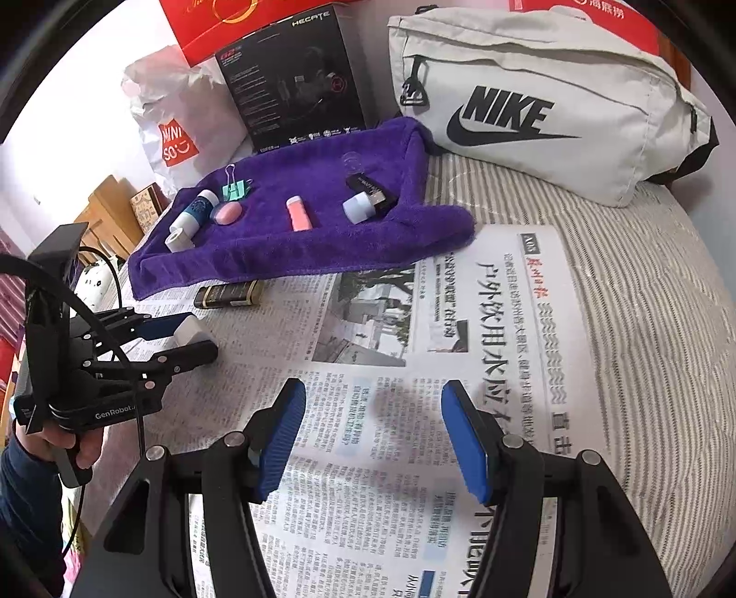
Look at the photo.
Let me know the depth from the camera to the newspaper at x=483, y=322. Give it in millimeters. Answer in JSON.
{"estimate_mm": 165}
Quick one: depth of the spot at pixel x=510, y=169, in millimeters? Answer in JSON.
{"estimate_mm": 262}
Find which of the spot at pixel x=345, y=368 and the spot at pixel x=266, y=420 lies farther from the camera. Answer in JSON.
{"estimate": "spot at pixel x=345, y=368"}
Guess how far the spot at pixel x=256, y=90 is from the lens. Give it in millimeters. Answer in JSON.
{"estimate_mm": 317}
